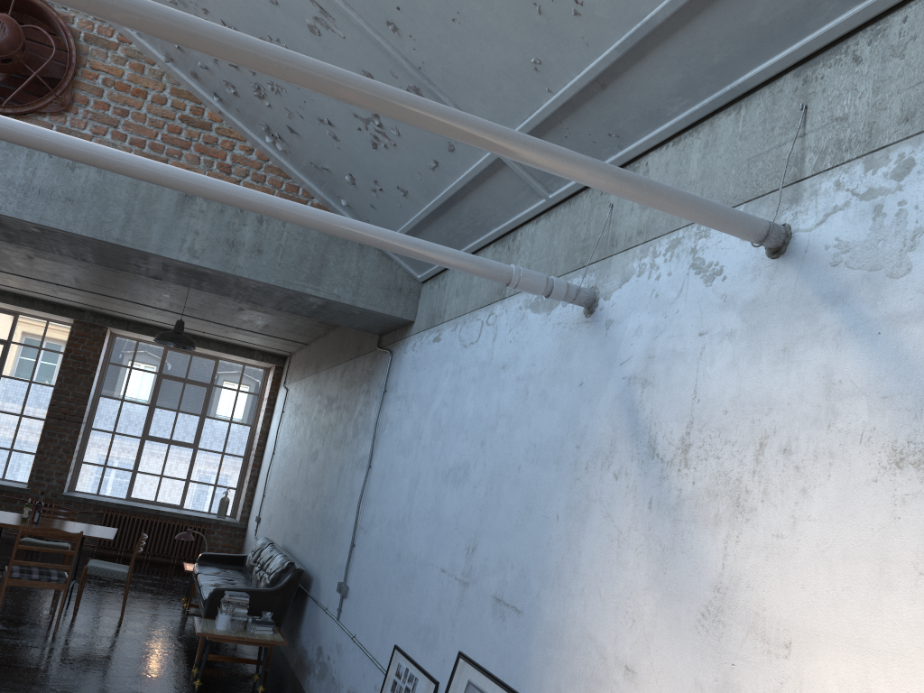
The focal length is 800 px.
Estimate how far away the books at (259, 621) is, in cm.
754.6
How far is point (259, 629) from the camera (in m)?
7.516
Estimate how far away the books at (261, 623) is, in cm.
755.0
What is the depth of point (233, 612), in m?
7.508
